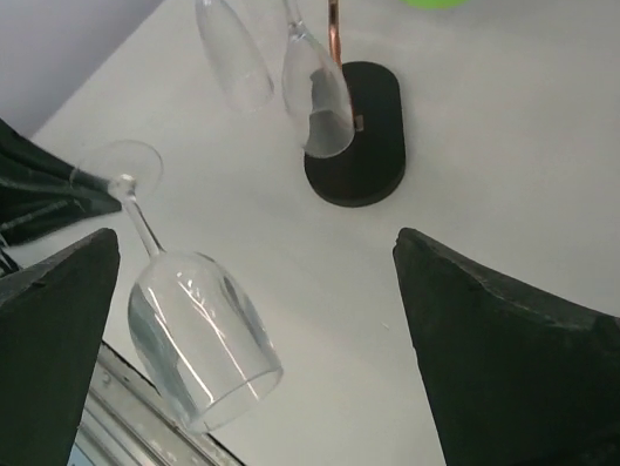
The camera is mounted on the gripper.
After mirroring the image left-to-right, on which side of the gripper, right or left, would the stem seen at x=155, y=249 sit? right
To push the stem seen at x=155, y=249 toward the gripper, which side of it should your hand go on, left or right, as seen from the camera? left
